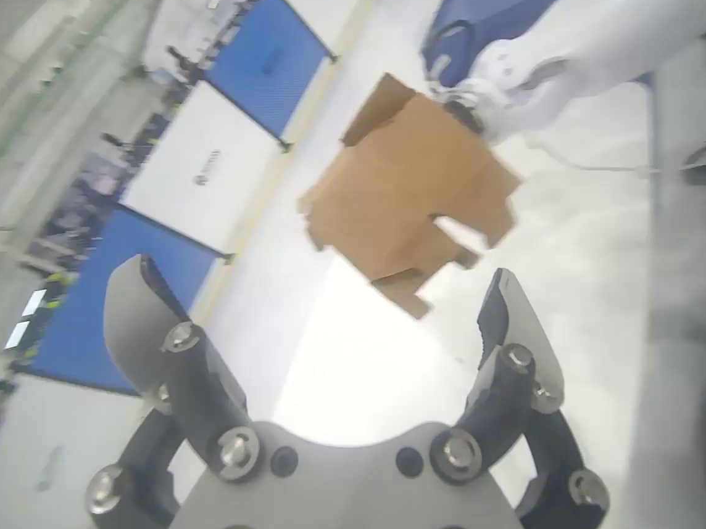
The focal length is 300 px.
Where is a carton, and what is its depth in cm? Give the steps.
Pixel: (400, 197)
Edge pixels: (360, 272), (465, 127)
Apparent size = √((465 − 360)² + (272 − 127)²) = 179 px
True size ≈ 13.8 cm
Distance = focal length × true size / apparent size = 300 × 13.8 / 179 = 23.1 cm
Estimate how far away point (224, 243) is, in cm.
317.2
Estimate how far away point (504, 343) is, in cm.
8.5
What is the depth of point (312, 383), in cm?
63.8
